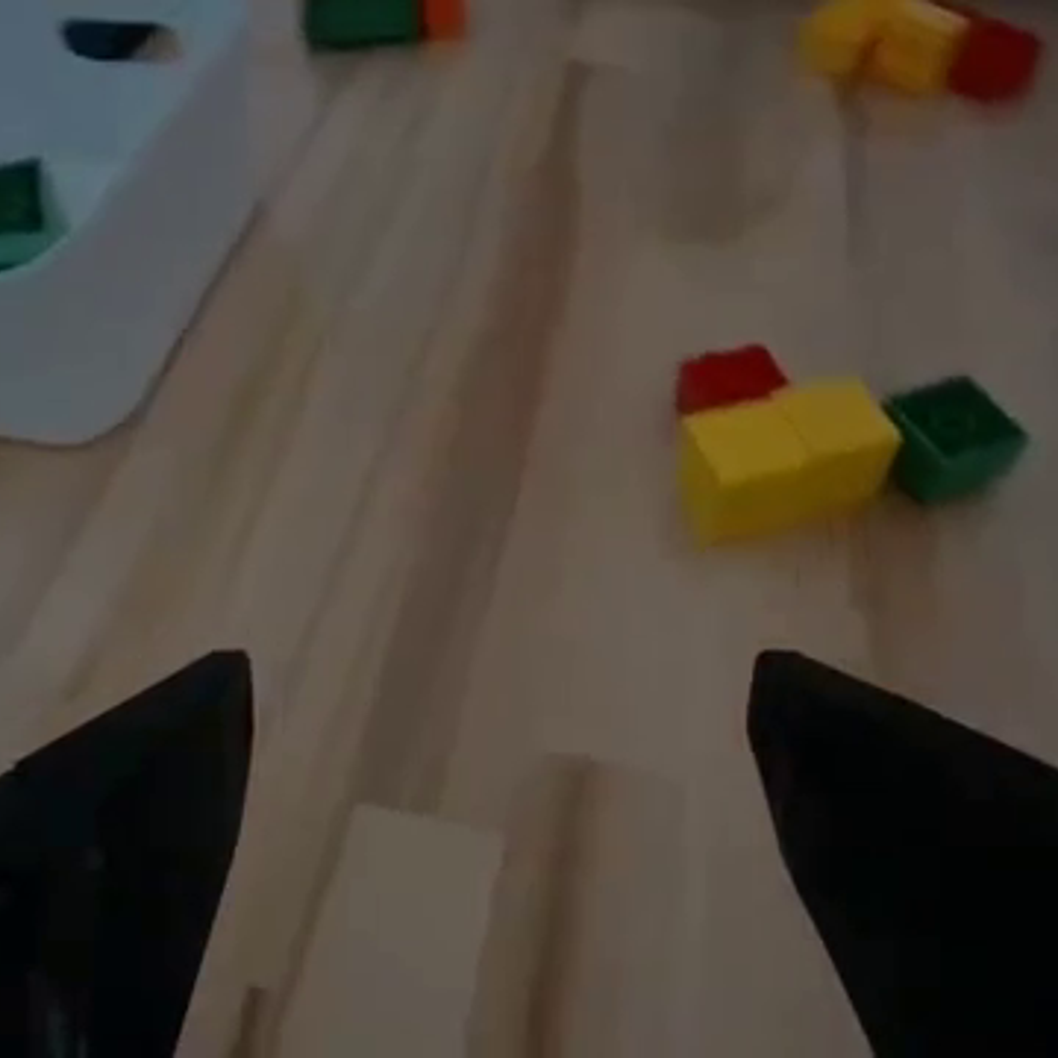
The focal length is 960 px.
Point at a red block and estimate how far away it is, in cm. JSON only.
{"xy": [733, 377], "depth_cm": 32.4}
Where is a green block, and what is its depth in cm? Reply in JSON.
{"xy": [962, 436], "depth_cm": 29.7}
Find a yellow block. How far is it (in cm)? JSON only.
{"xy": [830, 409], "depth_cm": 29.8}
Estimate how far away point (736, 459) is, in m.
0.29
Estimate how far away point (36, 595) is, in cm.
31.1
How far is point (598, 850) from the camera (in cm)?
24.8
